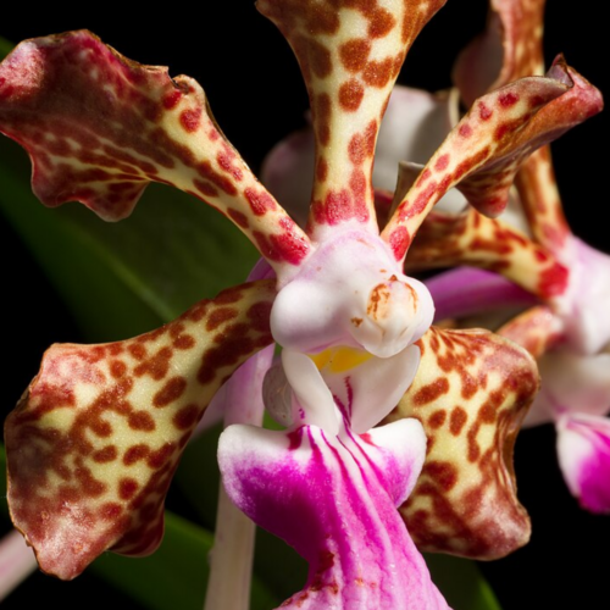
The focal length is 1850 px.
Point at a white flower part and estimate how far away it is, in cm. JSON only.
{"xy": [351, 300], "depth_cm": 14.5}
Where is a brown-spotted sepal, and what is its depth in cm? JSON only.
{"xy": [120, 430], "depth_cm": 15.2}
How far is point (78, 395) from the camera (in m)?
0.150
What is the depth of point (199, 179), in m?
0.150
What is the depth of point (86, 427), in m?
0.150
